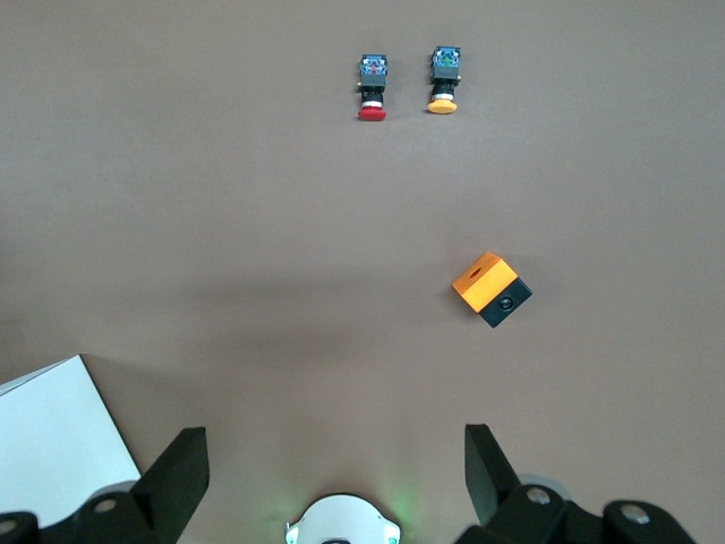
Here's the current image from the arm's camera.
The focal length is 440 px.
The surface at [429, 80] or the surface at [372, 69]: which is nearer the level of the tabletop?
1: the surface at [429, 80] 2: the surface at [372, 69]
1: the surface at [429, 80]
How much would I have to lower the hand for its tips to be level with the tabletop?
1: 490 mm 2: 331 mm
1: 490 mm
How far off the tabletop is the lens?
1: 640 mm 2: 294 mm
1: 640 mm
